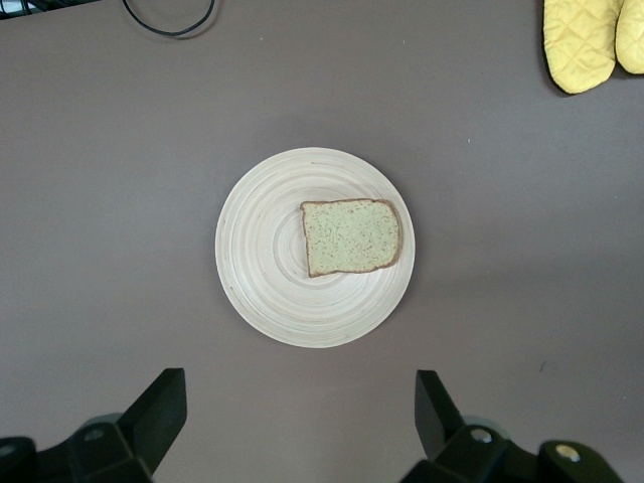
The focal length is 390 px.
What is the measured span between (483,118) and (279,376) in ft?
1.713

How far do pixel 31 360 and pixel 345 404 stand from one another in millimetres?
538

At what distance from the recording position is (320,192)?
1.956 feet

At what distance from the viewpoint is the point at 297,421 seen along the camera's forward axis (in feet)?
2.125

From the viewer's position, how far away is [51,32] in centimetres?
60.9

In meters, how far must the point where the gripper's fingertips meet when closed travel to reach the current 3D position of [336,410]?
0.524

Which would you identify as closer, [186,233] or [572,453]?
[572,453]

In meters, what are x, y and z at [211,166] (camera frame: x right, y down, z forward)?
(-0.180, -0.126, 0.619)

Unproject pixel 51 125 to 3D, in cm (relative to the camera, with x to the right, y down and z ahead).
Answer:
(-44.0, -19.4, 62.1)

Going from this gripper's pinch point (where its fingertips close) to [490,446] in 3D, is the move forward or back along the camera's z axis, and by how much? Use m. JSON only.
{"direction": "back", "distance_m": 0.064}

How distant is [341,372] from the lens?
0.639 m

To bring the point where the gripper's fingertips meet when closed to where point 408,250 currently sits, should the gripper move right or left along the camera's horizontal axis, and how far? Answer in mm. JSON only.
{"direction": "right", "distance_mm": 134}

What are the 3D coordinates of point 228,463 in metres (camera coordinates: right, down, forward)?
(-0.164, 0.370, 0.659)

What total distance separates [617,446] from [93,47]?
1051mm

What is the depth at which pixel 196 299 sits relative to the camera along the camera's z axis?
0.639 m

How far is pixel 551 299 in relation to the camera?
610mm

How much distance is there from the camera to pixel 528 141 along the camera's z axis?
23.26 inches

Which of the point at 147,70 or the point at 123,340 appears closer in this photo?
the point at 147,70

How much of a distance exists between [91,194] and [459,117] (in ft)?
1.959

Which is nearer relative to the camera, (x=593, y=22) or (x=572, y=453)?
(x=572, y=453)

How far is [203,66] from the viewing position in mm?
604

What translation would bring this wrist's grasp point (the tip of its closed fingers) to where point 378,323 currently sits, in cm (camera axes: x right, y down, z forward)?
(9.2, 5.6, 42.8)

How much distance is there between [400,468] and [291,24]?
0.734m

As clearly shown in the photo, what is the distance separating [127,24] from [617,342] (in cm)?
91.8

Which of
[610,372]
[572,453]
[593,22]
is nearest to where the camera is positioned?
[572,453]

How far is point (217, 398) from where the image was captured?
0.650m

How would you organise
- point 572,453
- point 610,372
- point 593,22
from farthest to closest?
point 610,372 → point 593,22 → point 572,453
